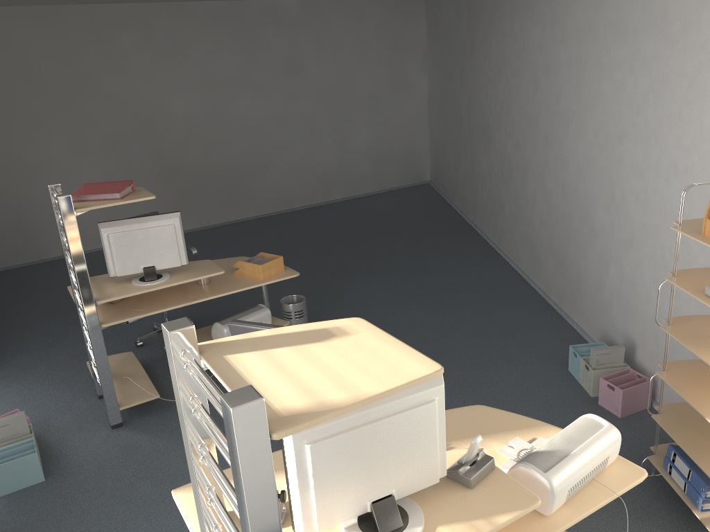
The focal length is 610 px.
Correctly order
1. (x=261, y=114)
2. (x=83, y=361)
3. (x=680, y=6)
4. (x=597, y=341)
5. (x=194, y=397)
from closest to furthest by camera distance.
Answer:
(x=194, y=397) → (x=680, y=6) → (x=597, y=341) → (x=83, y=361) → (x=261, y=114)

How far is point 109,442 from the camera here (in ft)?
12.8

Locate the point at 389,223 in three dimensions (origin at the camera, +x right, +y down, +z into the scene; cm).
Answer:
(47, -58, 835)

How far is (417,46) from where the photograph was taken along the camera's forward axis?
9898mm

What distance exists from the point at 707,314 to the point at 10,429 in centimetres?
393

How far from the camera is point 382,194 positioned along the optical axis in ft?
33.0

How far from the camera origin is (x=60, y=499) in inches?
134

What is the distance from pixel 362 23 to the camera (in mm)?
9295

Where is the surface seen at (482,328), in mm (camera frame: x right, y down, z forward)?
(1050, 518, 5074)

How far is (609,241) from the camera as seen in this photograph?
428cm

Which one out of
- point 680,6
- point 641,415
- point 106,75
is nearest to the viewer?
point 680,6

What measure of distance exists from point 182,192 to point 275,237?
1.55 meters

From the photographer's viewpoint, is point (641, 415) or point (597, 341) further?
point (597, 341)

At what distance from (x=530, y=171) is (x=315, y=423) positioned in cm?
484

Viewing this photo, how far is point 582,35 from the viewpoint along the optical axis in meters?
4.40

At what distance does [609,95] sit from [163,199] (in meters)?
6.08

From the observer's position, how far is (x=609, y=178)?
166 inches

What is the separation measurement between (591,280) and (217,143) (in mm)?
5708

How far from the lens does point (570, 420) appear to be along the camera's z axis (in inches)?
149

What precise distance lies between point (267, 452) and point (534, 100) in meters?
4.86

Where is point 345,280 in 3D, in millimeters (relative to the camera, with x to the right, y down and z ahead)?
(-97, 148, 6385)

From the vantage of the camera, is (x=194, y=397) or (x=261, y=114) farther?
(x=261, y=114)

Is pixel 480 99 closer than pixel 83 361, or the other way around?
pixel 83 361
